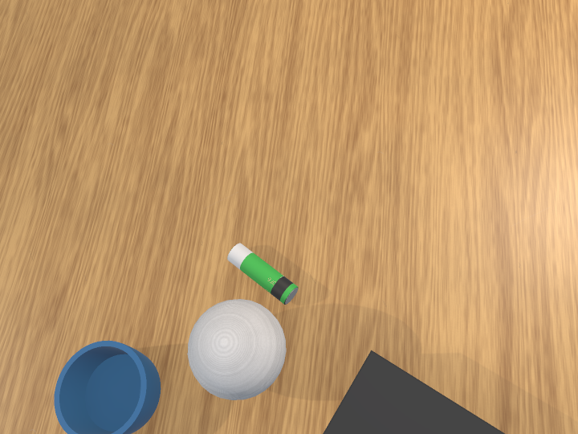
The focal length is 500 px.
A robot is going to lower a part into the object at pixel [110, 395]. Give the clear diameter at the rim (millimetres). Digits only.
51

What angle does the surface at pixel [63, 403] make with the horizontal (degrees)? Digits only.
87

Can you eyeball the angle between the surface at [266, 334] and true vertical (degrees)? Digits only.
40

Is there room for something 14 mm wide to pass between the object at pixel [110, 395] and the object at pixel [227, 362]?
Yes

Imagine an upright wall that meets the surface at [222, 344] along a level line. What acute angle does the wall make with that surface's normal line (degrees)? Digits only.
4

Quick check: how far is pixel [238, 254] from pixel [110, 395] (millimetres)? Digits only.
120

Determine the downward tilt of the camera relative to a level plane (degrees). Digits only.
67

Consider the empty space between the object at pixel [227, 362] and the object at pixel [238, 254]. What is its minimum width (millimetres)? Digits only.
14

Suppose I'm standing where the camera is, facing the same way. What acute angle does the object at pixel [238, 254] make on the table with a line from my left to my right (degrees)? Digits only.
39

